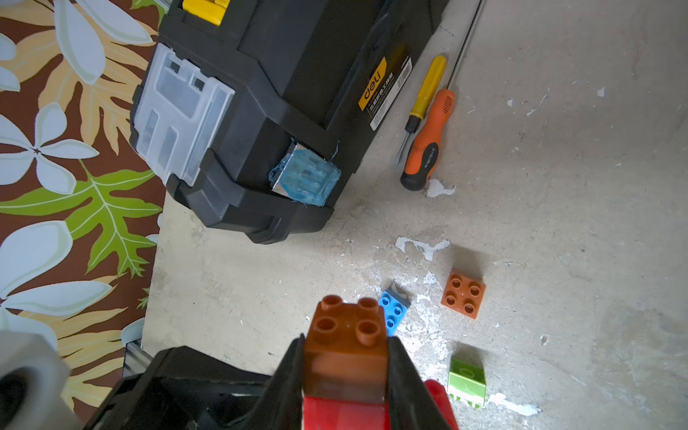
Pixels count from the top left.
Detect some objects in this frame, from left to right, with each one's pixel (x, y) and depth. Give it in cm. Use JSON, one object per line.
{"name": "black toolbox", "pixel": [215, 108], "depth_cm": 18.6}
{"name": "blue toy brick", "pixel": [395, 307], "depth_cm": 27.0}
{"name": "orange black screwdriver", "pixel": [424, 153], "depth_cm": 26.2}
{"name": "yellow screwdriver", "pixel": [426, 93], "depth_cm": 28.3}
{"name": "green toy brick", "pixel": [467, 382], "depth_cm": 22.7}

